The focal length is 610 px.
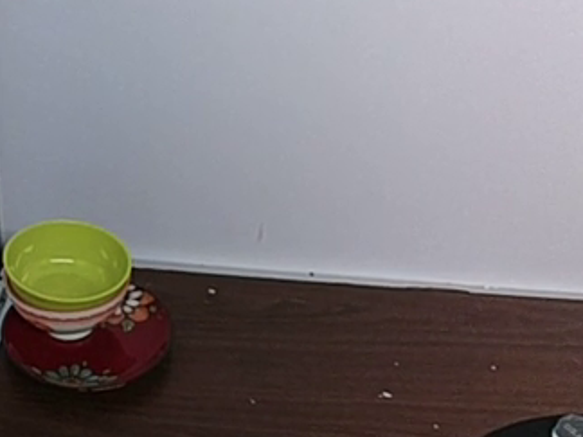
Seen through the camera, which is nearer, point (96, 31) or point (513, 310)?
point (96, 31)

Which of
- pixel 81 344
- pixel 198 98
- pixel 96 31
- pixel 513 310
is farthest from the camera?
pixel 513 310

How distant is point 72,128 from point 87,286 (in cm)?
17.2

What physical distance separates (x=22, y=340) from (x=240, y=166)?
0.282 meters

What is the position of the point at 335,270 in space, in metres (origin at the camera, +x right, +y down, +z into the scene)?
(0.051, 0.061, 0.702)

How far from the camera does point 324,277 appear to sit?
2.261 ft

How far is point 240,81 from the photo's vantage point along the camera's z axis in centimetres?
58.6

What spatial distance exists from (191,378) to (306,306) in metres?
0.168

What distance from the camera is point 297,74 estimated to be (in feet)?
1.931

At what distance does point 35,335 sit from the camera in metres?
0.494

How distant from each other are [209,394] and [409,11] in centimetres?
40.7

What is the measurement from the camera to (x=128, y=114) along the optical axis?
58.8 cm

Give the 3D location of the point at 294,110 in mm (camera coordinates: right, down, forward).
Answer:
(3, -109, 606)

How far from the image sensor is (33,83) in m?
0.557

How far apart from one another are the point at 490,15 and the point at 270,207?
31.0 cm

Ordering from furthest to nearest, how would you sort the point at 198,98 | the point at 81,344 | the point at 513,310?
1. the point at 513,310
2. the point at 198,98
3. the point at 81,344

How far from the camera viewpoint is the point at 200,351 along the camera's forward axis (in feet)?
1.791

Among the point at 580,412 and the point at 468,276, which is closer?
the point at 580,412

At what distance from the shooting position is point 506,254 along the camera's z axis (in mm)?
719

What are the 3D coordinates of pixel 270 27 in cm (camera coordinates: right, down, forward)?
(-1.9, -18.3, 56.4)

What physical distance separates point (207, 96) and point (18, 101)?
0.636 feet

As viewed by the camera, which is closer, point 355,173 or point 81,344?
point 81,344

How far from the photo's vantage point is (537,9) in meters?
0.578
